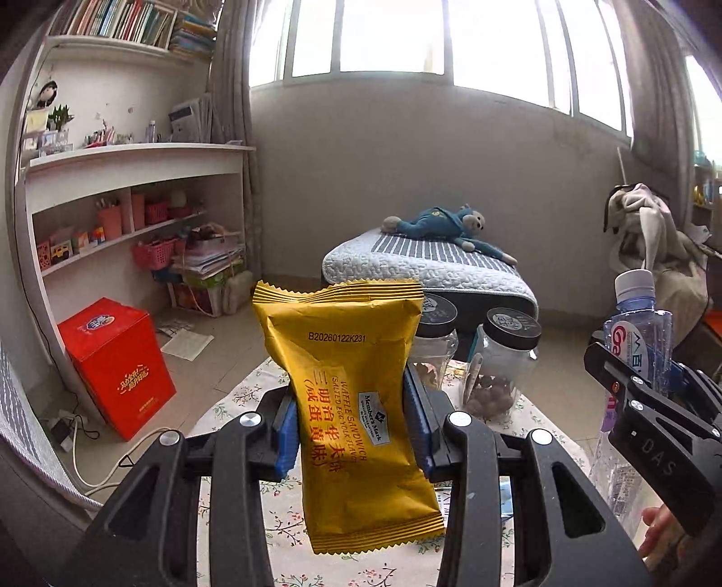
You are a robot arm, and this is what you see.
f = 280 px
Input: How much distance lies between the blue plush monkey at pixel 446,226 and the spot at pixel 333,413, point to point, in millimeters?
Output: Best guess: 907 millimeters.
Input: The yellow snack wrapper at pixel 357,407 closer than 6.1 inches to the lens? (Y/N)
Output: Y
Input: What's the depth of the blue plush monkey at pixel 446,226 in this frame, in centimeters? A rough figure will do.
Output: Close to 90 centimeters.
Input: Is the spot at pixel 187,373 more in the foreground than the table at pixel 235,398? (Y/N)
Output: N
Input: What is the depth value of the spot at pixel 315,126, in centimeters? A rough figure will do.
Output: Depth: 108 centimeters.
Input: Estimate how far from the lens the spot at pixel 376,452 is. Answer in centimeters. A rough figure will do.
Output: Depth: 9 centimeters.
